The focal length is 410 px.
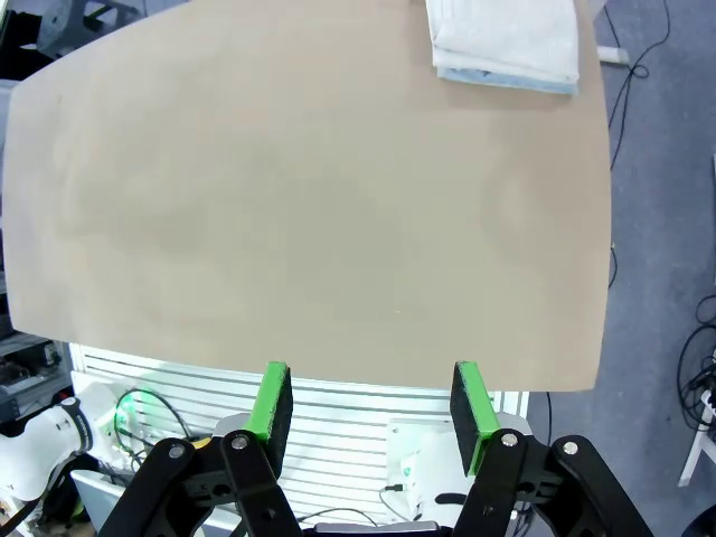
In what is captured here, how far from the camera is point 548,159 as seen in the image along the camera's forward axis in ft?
1.469

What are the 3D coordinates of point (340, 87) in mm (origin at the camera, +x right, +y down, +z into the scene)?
(-25, -247, 491)

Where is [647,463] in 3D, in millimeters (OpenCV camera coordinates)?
(1208, 787, 1266)

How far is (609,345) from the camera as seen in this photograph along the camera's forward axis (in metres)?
1.267

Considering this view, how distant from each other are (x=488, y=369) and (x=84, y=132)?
786 millimetres

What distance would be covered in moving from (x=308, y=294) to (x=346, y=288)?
54 mm

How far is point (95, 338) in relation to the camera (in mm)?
642

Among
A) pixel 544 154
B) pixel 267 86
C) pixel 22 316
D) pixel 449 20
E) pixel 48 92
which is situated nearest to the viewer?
pixel 449 20

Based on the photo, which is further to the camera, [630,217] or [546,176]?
[630,217]

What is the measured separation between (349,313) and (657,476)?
1701 millimetres

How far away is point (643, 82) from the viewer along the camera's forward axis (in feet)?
3.598

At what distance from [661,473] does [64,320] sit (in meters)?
2.136

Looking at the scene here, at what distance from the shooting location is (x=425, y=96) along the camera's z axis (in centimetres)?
47.0

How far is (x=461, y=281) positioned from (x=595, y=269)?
176 mm

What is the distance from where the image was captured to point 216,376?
75.2 centimetres

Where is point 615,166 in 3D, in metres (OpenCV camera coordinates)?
(0.891, -0.385, 1.179)

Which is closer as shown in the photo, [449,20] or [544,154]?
[449,20]

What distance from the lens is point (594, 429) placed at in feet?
4.301

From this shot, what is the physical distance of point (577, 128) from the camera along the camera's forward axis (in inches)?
17.07

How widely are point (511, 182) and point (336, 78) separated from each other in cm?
26.3

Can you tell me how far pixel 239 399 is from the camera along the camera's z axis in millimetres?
748

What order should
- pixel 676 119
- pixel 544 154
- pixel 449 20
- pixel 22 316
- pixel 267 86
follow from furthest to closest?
1. pixel 676 119
2. pixel 22 316
3. pixel 267 86
4. pixel 544 154
5. pixel 449 20
